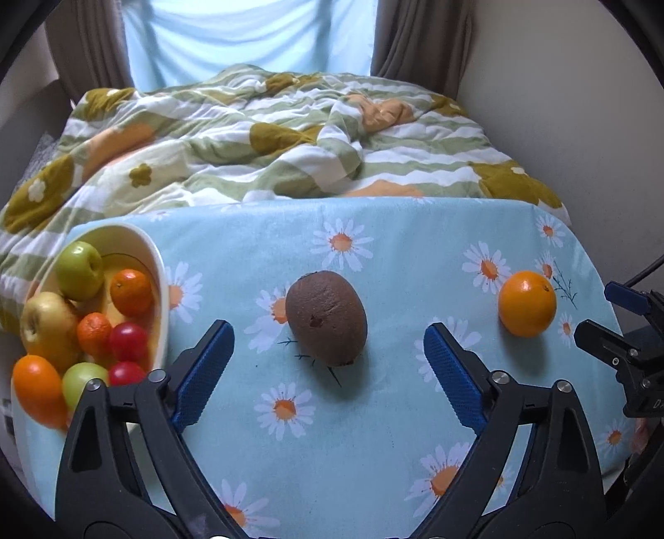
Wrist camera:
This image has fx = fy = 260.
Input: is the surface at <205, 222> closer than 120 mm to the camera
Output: no
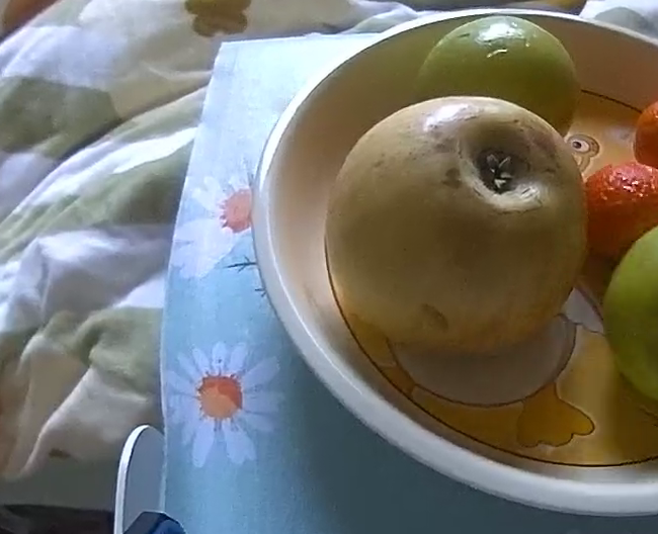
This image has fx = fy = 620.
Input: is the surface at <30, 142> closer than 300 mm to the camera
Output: no
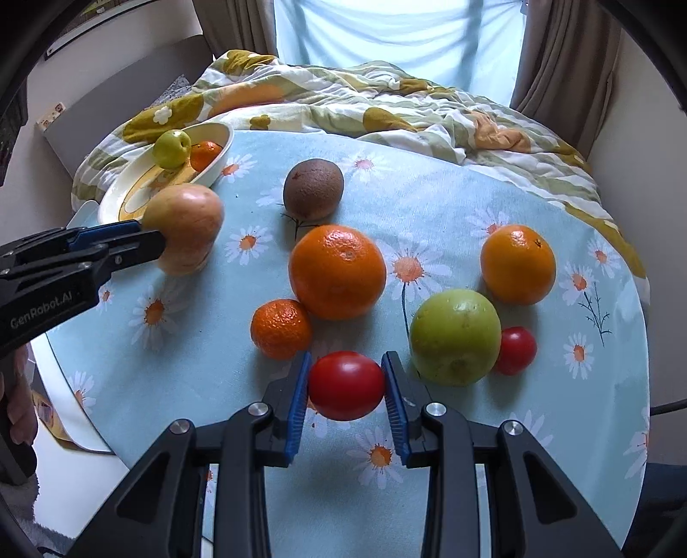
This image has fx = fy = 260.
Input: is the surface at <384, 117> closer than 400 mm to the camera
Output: no
